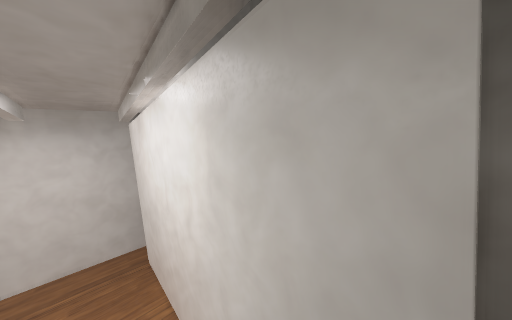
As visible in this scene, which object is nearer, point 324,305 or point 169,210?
point 324,305

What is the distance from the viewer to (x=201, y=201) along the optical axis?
139.6cm

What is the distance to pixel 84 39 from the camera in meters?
1.406

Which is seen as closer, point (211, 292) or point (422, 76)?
point (422, 76)

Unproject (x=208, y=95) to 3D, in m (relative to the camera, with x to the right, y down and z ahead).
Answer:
(-0.287, -0.389, 1.120)

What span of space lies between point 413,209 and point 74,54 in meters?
2.480

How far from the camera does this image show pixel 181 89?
1.414 metres

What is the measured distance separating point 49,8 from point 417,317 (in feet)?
7.110

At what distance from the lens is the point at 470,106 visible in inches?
14.32

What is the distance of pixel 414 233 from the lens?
455 millimetres

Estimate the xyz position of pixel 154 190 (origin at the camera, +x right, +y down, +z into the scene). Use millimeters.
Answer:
(-1388, 417, 2537)

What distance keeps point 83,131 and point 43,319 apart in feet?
9.881

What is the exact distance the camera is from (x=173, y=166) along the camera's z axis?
1.791 meters

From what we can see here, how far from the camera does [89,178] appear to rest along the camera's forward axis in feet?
12.190

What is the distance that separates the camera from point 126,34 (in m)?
1.390

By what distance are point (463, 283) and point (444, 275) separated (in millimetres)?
29

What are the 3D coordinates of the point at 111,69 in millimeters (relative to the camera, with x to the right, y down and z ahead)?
(-1507, -944, 1935)

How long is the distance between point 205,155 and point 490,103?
173.9cm

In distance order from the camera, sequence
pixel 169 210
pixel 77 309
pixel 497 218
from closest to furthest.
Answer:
pixel 497 218 → pixel 169 210 → pixel 77 309

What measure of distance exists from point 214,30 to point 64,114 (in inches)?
162.04

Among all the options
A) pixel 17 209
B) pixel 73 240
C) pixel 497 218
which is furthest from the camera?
pixel 73 240

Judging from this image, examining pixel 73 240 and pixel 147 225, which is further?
pixel 73 240

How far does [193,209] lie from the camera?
5.050 feet
